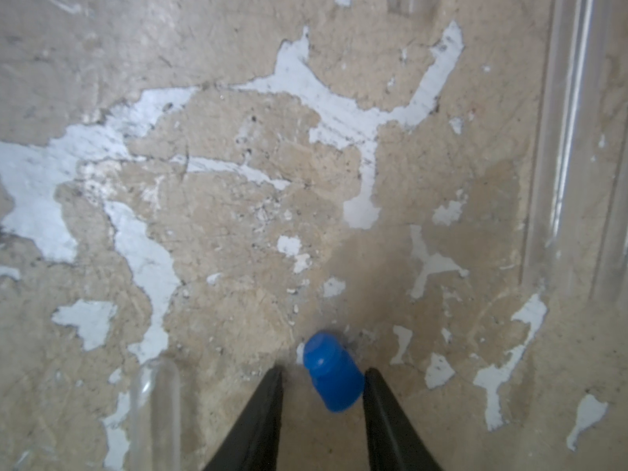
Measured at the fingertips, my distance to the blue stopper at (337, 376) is 13 millimetres.
